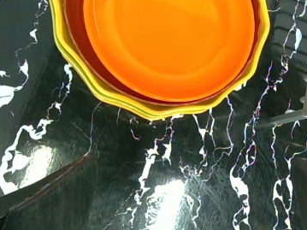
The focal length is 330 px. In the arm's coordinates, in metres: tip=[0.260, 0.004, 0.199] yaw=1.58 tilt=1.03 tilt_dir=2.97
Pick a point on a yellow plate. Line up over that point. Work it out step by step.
Yellow plate: pixel (60, 18)
Where the gripper would land: (142, 167)
Offset right in the picture: about -0.077 m
Offset up in the picture: about 0.118 m
Picture right, in the arm's axes = (cos(yaw), sin(yaw)) = (cos(1.58), sin(1.58)) = (-0.009, 1.000)
Picture up, in the arm's axes = (-sin(yaw), cos(yaw)) = (-1.000, -0.009)
Move = offset right * picture right + offset up * picture up = -0.077 * (-0.009, 1.000) + 0.118 * (-1.000, -0.009) = (-0.117, -0.078) m
Goal = tip + move = (0.260, 0.004) + (-0.117, -0.078) = (0.143, -0.074) m
Length of the move = sqrt((-0.117)^2 + (-0.078)^2) = 0.141 m
Lined up already (within 0.02 m)? 0.141 >= 0.02, so no
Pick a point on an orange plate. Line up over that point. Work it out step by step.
Orange plate: pixel (169, 10)
Where the gripper would land: (142, 167)
Offset right in the picture: about 0.012 m
Offset up in the picture: about 0.138 m
Picture right, in the arm's axes = (cos(yaw), sin(yaw)) = (cos(1.58), sin(1.58)) = (-0.009, 1.000)
Picture up, in the arm's axes = (-sin(yaw), cos(yaw)) = (-1.000, -0.009)
Move = offset right * picture right + offset up * picture up = 0.012 * (-0.009, 1.000) + 0.138 * (-1.000, -0.009) = (-0.138, 0.011) m
Goal = tip + move = (0.260, 0.004) + (-0.138, 0.011) = (0.122, 0.015) m
Length of the move = sqrt((-0.138)^2 + 0.011^2) = 0.138 m
Lined up already (within 0.02 m)? 0.138 >= 0.02, so no
